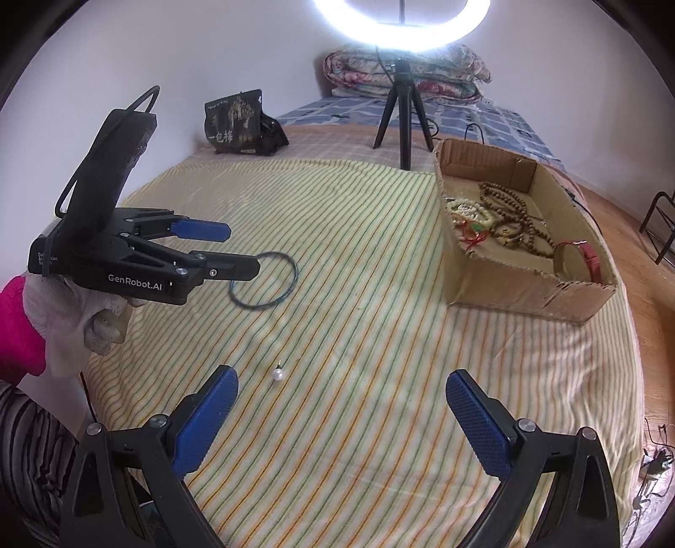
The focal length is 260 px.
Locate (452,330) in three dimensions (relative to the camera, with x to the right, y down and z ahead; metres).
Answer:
(0.090, 0.030, 0.193)

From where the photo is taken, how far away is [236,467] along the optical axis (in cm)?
14.2

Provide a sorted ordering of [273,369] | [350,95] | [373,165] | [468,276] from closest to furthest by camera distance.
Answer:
[468,276] < [273,369] < [373,165] < [350,95]

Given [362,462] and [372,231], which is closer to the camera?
[362,462]

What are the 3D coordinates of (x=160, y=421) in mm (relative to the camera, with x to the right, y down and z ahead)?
(-58, 41, 61)

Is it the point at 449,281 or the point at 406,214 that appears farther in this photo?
the point at 406,214

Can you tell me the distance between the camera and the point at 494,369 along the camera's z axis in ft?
0.543

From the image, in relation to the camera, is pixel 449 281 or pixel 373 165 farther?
pixel 373 165

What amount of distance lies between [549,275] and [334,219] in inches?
9.11

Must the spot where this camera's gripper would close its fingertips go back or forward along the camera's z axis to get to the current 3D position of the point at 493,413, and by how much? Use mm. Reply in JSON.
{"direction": "back", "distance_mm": 58}

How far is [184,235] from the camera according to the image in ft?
0.670

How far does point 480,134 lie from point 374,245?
642 millimetres

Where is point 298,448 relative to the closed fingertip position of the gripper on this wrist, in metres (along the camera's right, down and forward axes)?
(-0.028, 0.068, 0.021)

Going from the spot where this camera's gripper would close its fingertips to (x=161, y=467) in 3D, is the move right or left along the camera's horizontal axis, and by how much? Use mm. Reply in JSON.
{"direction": "left", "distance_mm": 47}

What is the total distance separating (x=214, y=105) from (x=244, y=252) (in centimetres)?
48.1

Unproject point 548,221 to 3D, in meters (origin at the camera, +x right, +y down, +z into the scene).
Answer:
(0.281, -0.096, 0.255)

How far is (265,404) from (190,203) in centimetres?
37.3

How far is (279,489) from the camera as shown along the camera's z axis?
0.133 meters

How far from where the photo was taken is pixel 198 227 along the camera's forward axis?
0.686ft

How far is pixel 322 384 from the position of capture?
17.8 centimetres

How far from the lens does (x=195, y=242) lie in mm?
304

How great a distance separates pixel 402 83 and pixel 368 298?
35.4cm

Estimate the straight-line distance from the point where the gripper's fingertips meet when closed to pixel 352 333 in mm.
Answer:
73

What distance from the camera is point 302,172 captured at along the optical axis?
0.386 metres

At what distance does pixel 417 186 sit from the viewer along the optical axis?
333 mm

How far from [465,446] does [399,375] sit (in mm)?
72

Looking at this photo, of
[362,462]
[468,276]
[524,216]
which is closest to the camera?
[362,462]
